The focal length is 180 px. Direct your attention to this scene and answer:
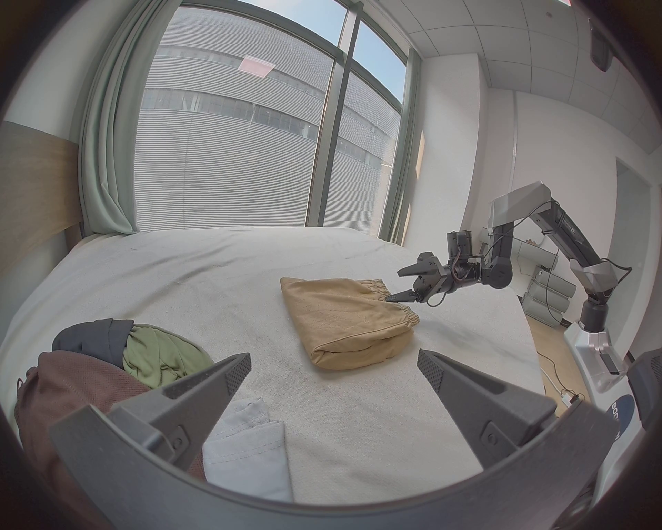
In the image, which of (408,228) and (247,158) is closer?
(247,158)

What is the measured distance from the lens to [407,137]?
1.68 metres

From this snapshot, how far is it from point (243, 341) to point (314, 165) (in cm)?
148.5

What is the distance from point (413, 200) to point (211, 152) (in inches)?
81.06

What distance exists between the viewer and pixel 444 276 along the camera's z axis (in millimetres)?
299

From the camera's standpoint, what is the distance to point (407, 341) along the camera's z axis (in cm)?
31.2

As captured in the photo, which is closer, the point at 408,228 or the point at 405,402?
the point at 405,402

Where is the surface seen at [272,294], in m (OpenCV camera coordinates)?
(-0.135, 0.068, 0.404)

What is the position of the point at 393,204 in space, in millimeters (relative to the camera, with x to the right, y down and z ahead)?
(725, -705, 1924)

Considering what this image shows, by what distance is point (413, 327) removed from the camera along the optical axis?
0.37 meters

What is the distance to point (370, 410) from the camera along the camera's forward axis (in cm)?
19.0

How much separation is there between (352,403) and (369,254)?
768mm

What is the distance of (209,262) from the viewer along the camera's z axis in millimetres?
488

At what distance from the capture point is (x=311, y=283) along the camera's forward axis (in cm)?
40.2

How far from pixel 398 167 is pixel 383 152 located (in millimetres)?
237

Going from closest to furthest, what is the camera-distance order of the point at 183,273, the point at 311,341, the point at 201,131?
the point at 311,341, the point at 183,273, the point at 201,131

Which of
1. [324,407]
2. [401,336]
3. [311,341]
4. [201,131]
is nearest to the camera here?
[324,407]

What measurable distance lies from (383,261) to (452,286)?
494mm

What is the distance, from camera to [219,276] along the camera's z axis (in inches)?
16.85

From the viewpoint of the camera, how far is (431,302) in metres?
0.49

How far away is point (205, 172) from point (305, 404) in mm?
1226

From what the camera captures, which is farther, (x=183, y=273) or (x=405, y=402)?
(x=183, y=273)

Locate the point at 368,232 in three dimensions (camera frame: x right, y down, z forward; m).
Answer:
(0.442, -0.383, 2.037)
